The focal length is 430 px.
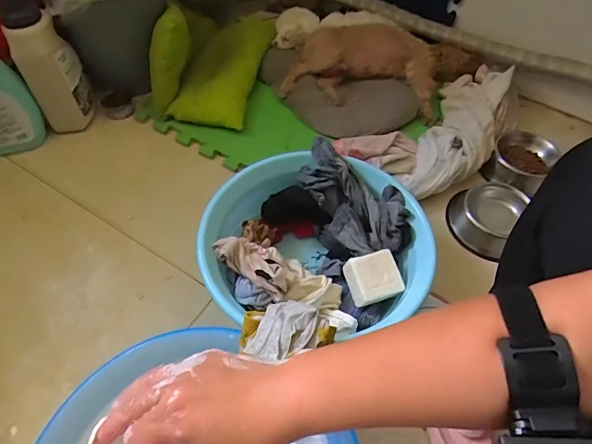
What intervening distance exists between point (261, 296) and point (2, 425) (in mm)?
398

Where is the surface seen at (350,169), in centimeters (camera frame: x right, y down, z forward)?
(9.2, -8.8, 71.8)

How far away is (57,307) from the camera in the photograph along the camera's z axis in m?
0.702

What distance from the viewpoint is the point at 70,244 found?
776 millimetres

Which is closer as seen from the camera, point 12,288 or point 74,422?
point 74,422

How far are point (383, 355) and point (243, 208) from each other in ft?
1.606

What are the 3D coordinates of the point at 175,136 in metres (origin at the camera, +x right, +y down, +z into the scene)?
(-0.262, -0.185, 0.929)

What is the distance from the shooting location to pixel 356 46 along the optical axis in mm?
998

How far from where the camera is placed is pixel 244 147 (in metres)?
0.892

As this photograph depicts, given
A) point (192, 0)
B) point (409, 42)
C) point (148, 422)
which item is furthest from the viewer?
point (192, 0)

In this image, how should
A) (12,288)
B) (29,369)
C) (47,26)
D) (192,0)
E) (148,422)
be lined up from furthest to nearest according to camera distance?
(192,0) → (47,26) → (12,288) → (29,369) → (148,422)

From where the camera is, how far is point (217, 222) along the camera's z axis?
65.6cm

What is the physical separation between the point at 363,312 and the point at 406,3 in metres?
0.837

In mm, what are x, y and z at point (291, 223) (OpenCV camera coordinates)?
(-9, 3, 779)

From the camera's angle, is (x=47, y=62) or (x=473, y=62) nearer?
(x=47, y=62)

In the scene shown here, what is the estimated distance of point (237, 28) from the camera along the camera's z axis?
114.8 cm

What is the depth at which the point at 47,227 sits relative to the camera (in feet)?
2.596

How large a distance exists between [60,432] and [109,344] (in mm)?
191

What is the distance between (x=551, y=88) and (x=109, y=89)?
1.028m

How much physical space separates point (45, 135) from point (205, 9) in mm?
534

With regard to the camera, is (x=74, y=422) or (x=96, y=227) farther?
(x=96, y=227)

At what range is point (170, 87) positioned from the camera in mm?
921

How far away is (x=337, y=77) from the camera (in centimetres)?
98.6
